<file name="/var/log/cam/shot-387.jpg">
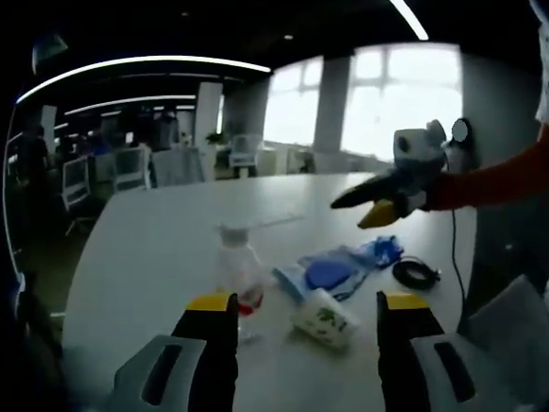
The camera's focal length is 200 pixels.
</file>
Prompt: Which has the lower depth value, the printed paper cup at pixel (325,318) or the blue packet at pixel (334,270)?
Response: printed paper cup

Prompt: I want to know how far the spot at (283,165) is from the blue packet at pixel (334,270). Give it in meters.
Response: 3.47

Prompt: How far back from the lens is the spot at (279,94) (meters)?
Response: 3.90

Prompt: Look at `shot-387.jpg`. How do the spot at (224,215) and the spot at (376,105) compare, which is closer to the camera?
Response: spot at (224,215)

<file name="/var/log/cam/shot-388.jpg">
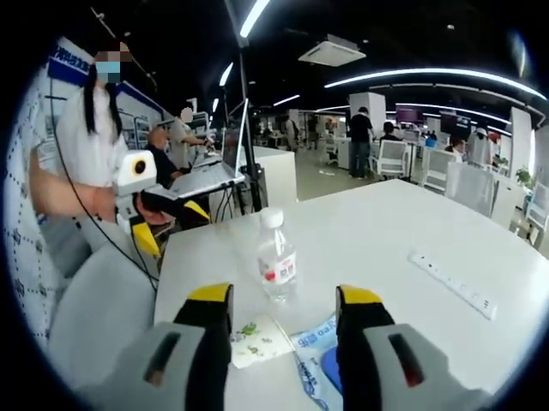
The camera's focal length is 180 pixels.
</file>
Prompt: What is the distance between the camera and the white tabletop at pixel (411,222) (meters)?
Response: 0.48

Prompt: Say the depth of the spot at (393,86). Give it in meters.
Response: 3.65

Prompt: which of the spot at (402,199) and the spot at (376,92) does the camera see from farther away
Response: spot at (376,92)

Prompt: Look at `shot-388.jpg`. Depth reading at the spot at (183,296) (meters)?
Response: 0.31

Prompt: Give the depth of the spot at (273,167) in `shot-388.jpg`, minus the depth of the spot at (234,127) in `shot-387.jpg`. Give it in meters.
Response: -3.72

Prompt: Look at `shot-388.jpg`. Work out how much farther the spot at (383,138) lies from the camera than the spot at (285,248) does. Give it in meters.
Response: 2.12

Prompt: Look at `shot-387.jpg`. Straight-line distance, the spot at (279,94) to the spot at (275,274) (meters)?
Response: 4.36

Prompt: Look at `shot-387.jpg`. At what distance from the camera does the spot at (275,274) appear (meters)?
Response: 0.36

